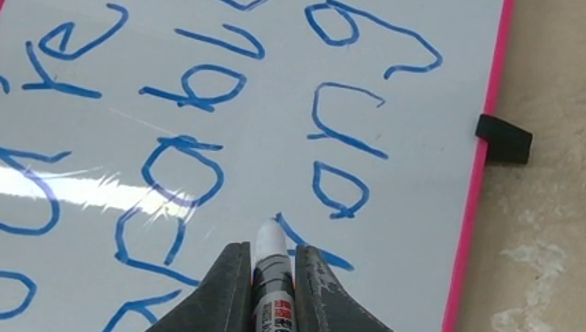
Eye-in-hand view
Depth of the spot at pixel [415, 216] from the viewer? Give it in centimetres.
about 31.3cm
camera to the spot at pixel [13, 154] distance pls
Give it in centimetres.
about 29.6cm
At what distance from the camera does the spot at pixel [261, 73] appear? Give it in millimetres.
about 322mm
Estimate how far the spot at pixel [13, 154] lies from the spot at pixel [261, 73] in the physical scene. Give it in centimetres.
about 13.4cm
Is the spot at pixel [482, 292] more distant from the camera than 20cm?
yes
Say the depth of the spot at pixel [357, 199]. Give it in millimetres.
about 312mm
